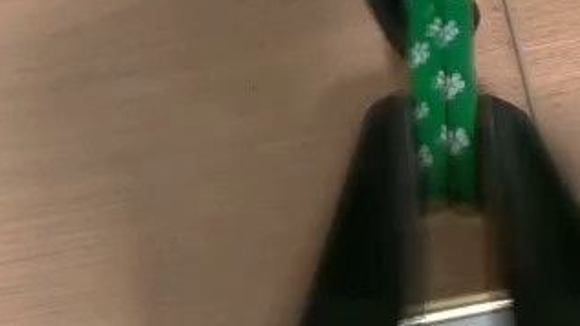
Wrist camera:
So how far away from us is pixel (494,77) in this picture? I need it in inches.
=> Approximately 5.7 inches
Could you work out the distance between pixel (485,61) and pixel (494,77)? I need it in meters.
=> Approximately 0.005 meters
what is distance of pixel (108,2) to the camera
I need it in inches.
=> Approximately 6.9 inches
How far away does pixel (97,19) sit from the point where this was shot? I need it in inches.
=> Approximately 6.9 inches
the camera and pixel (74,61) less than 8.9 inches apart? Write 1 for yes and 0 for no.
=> 1
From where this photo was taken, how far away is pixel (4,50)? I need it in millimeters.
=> Approximately 178 millimeters
